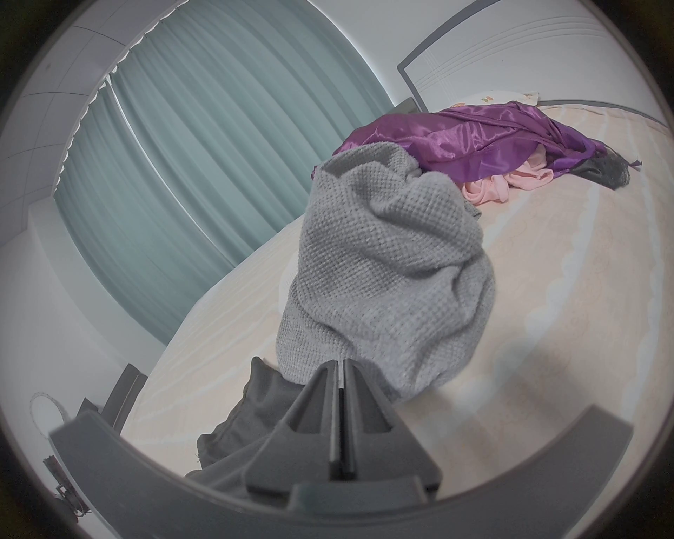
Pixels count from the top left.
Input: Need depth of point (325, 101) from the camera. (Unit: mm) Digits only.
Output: 1011
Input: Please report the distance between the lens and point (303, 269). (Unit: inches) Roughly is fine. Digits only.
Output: 4
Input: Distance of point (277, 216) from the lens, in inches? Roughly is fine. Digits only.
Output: 50
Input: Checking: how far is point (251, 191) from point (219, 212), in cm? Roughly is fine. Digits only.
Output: 30
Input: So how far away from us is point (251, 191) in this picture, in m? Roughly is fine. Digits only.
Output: 1.18
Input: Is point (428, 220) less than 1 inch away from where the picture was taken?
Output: No
